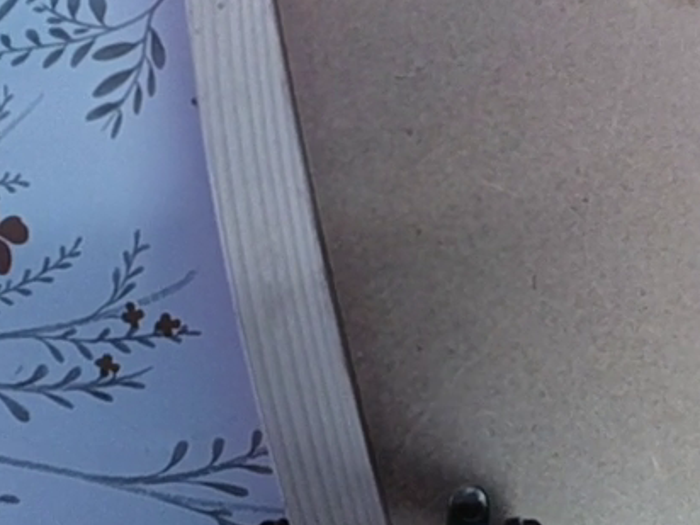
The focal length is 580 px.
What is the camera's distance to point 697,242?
10.7 centimetres

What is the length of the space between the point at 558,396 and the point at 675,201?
4.8 cm

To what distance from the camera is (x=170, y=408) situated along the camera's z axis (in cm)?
9.8

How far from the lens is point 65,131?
3.90 inches

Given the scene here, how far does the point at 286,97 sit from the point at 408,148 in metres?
0.024

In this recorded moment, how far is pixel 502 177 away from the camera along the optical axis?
103 millimetres

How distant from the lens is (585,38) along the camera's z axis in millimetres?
108

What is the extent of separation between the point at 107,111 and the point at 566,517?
11.6cm

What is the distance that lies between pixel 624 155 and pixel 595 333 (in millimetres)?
37

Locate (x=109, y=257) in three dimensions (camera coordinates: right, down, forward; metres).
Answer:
(-0.043, -0.001, 0.099)

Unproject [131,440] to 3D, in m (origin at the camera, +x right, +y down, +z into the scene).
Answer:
(-0.040, 0.032, 0.097)

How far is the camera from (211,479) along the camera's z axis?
0.323 feet

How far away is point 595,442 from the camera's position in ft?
0.329

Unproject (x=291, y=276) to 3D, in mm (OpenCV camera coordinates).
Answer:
(-9, 2, 89)

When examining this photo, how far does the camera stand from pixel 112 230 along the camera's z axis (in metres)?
0.099

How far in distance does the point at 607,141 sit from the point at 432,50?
4.0 centimetres

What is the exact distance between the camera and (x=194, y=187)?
102mm

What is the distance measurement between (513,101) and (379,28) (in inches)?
1.15
